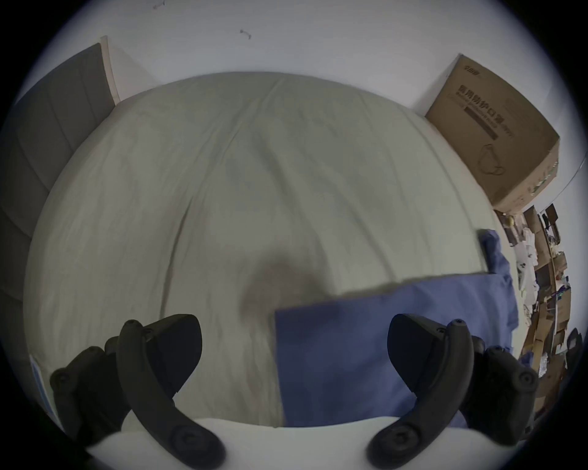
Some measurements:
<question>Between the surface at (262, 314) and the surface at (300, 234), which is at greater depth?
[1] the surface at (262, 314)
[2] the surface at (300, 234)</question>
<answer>[2]</answer>
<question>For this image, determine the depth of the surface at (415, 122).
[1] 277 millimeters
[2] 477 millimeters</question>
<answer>[2]</answer>
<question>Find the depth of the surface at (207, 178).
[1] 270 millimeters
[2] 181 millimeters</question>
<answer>[2]</answer>
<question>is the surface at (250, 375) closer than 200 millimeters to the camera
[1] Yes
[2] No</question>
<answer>[1]</answer>
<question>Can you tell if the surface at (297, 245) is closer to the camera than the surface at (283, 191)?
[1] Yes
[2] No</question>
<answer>[1]</answer>
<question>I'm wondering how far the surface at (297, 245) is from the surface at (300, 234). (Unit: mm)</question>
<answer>12 millimeters</answer>
